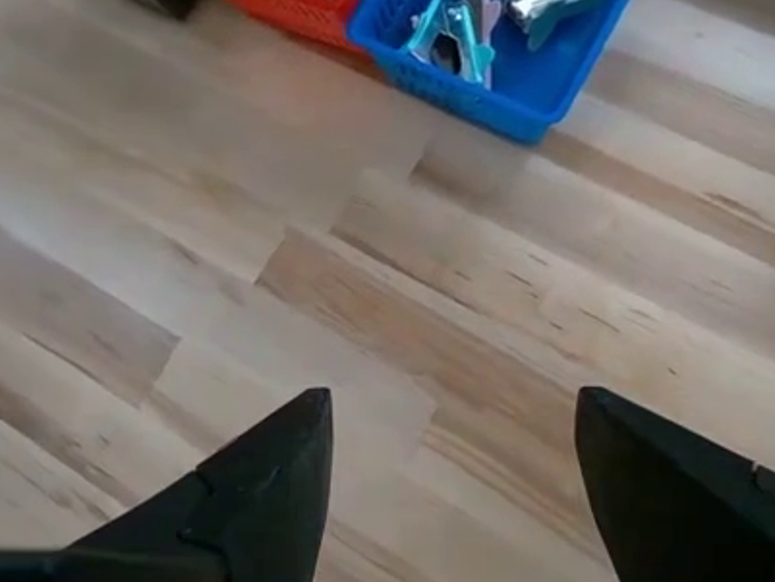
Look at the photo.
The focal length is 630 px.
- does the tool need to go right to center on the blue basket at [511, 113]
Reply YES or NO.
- YES
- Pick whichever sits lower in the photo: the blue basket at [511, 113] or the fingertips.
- the fingertips
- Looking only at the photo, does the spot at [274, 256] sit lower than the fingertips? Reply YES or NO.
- NO
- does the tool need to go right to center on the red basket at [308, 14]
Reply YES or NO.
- NO
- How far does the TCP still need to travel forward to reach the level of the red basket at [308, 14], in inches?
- approx. 9.7 inches
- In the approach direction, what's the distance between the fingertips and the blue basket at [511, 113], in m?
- approx. 0.203 metres
